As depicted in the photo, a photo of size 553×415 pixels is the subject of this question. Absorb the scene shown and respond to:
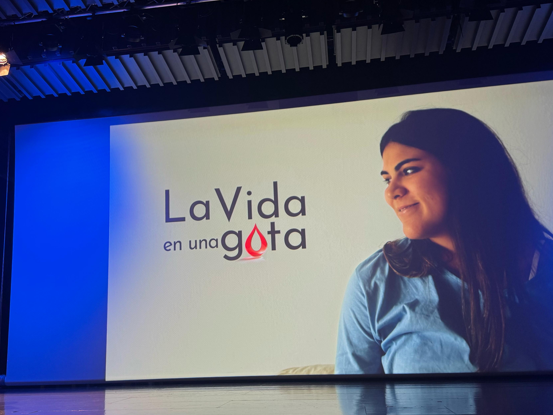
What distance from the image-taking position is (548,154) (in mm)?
5521

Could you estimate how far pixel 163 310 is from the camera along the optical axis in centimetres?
563

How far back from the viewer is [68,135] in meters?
6.26

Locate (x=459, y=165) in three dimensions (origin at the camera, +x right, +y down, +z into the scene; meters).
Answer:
(1.68, -0.39, 5.57)

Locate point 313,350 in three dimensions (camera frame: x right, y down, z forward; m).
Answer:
(0.34, 1.30, 5.36)

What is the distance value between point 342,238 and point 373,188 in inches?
22.2

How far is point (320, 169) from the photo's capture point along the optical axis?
573 centimetres

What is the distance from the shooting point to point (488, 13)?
478cm

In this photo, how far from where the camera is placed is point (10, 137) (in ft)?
21.6

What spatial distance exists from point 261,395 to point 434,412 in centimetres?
173

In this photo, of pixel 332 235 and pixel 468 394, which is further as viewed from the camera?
pixel 332 235

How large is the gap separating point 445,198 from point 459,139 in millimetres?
599

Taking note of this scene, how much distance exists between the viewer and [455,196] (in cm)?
548

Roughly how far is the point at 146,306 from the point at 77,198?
140 cm

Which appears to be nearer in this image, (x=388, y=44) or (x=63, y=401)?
(x=63, y=401)

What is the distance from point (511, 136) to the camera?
18.4 ft

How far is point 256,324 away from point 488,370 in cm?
206

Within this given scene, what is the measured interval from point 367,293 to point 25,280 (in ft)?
11.5

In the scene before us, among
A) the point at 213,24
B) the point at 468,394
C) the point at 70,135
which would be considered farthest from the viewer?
the point at 70,135

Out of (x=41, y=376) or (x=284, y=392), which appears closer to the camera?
(x=284, y=392)

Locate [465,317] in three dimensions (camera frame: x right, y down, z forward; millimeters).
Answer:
(1660, 973, 5271)

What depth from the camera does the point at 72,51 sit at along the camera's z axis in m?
5.12

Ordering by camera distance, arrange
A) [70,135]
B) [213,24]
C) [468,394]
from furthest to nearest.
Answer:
1. [70,135]
2. [213,24]
3. [468,394]
